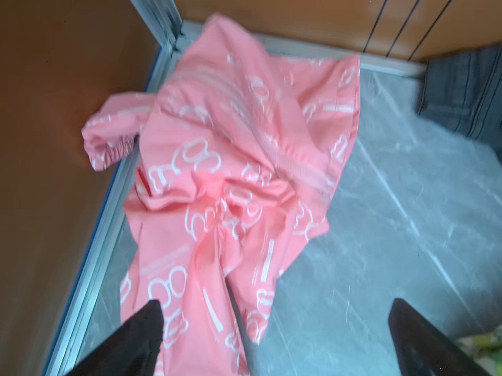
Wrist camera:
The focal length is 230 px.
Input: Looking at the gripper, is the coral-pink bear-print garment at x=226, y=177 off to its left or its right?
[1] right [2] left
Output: 2
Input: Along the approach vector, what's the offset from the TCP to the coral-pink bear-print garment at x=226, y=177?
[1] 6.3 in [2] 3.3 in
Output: 1
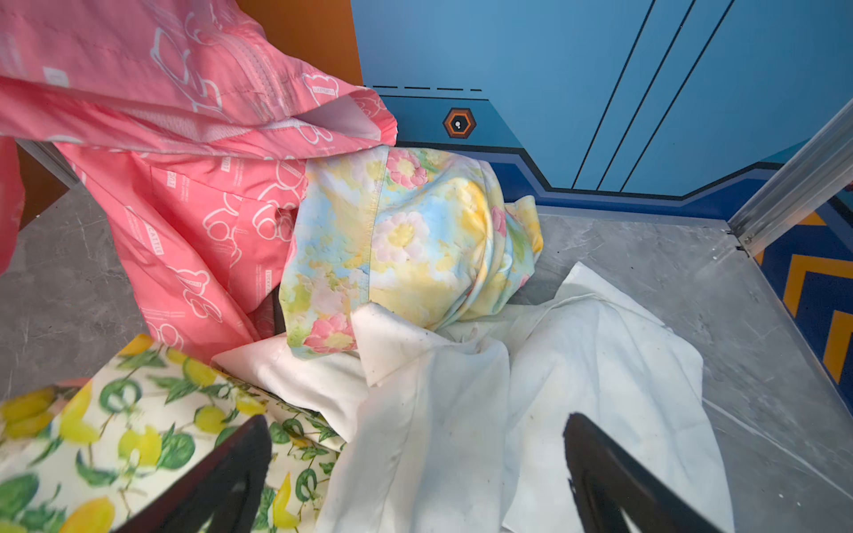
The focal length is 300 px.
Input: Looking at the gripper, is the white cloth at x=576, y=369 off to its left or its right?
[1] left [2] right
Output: 2
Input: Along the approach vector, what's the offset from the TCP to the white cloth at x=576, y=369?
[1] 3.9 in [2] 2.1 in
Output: 1
